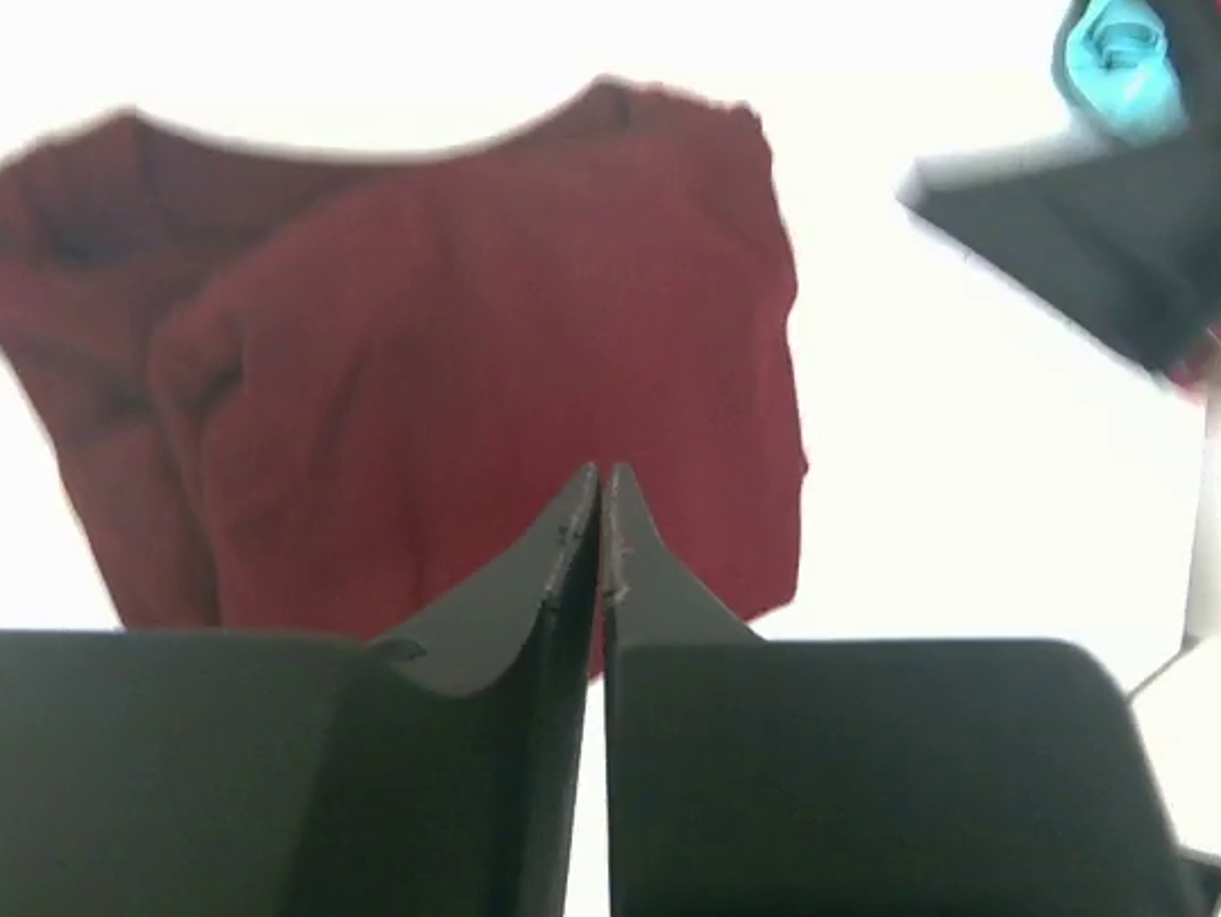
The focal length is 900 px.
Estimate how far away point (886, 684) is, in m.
0.033
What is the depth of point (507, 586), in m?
0.094
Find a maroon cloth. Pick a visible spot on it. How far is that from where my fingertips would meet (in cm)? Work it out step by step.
Where the fingertips would meet: at (599, 480), depth ≈ 14.9 cm
Maroon cloth: at (314, 377), depth ≈ 27.2 cm
Ahead = object depth - fingertip depth = 27.2 - 14.9 = 12.3 cm
Right of the fingertips ≈ -9.2 cm
Down from the fingertips ≈ -1.7 cm
Straight-line distance = sqrt(ahead^2 + right^2 + down^2) = sqrt(12.3^2 + (-9.2)^2 + (-1.7)^2) = 15.5 cm
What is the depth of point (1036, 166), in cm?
23.7
